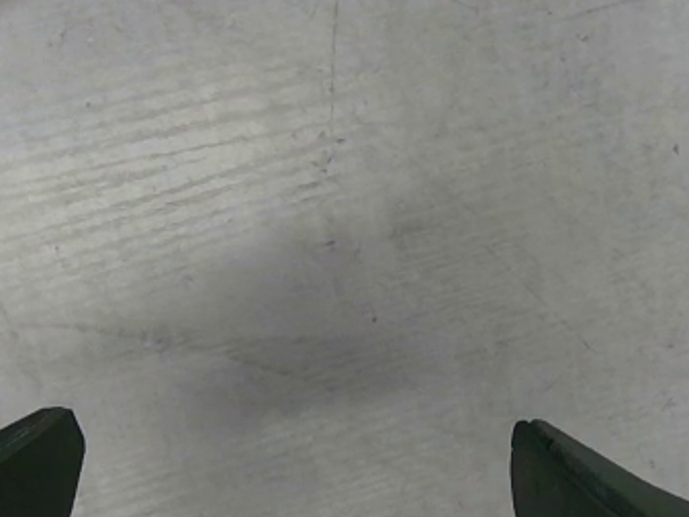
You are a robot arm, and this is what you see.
From the viewpoint of this photo, the point at column 166, row 219 is 0.24m away.
The distance of the point at column 291, row 434 from the point at column 277, row 152 is about 0.08m.
From the lens, the point at column 381, row 313 is about 0.24m away.
